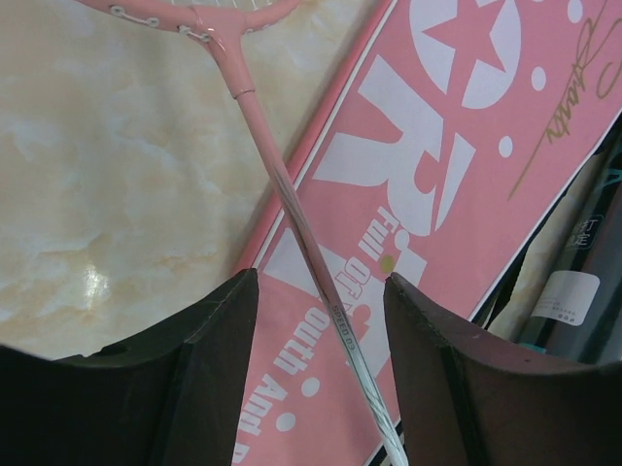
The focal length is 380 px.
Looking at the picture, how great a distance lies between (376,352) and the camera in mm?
237

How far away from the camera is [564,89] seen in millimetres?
298

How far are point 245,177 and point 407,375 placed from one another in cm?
13.6

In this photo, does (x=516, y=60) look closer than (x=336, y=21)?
No

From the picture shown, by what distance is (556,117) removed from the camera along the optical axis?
29.7 cm

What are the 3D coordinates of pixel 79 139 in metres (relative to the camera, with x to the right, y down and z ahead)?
(-0.107, -0.042, 0.169)

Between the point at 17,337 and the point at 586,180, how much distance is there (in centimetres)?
43.1

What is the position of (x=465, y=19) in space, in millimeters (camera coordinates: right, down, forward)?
(97, -140, 245)

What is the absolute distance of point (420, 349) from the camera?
3.72 inches

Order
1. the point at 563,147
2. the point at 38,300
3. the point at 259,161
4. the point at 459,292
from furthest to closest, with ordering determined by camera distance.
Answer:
the point at 563,147 > the point at 459,292 > the point at 259,161 > the point at 38,300

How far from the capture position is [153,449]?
0.07m

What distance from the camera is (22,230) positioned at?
0.535 ft

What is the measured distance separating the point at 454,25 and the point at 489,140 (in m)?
0.08

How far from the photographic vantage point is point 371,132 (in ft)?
0.73

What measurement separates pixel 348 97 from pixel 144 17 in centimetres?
10.9

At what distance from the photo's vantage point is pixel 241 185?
0.20 metres
